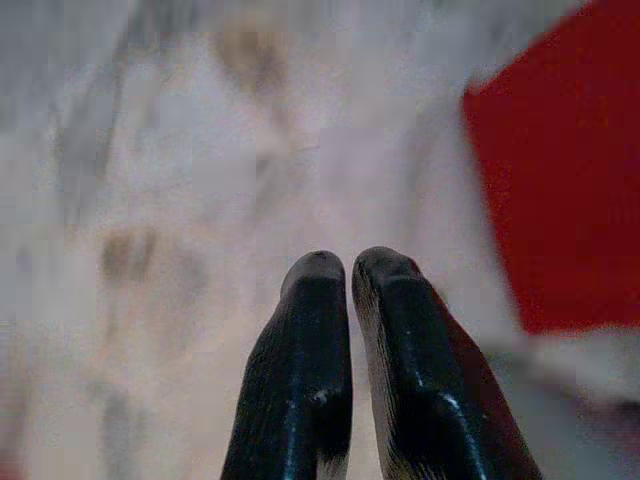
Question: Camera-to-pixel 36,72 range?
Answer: 30.1 in

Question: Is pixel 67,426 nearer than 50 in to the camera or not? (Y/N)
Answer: Y

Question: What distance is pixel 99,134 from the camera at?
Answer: 29.3 in

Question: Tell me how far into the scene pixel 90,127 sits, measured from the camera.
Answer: 29.4 in

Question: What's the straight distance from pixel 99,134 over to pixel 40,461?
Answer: 24.8 in

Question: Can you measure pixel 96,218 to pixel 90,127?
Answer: 6.7 in

